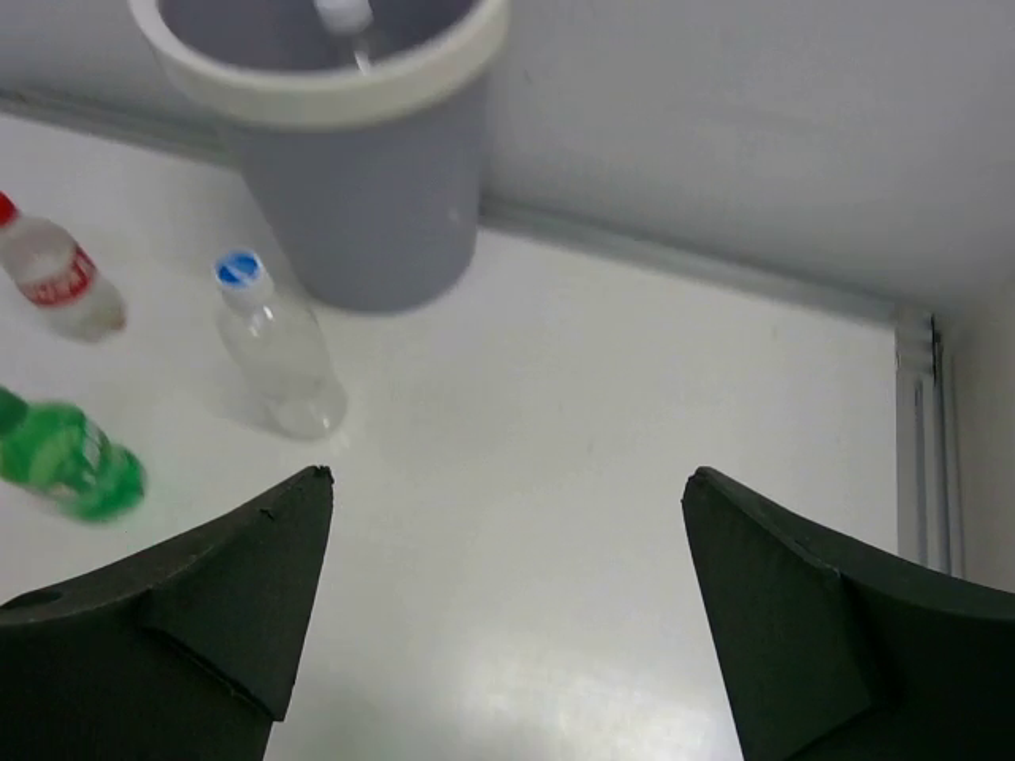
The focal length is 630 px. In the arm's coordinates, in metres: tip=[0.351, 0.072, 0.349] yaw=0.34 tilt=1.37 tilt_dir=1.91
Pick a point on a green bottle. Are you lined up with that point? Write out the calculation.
Green bottle: pixel (57, 455)
Spot straight below the gripper: (501, 657)
Error right in the picture ≈ -0.304 m
Error up in the picture ≈ 0.115 m
Picture right, in the arm's axes = (cos(yaw), sin(yaw)) = (cos(0.34), sin(0.34)) = (0.943, 0.333)
Picture up, in the arm's axes = (-sin(yaw), cos(yaw)) = (-0.333, 0.943)
Move = error right × picture right + error up × picture up = -0.304 × (0.943, 0.333) + 0.115 × (-0.333, 0.943) = (-0.325, 0.007) m
Target = tip + move = (0.351, 0.072) + (-0.325, 0.007) = (0.026, 0.079) m
Distance to move = √((-0.325)² + 0.007²) = 0.325 m
Lined up (within 0.02 m)? 0.325 ≥ 0.02, so no
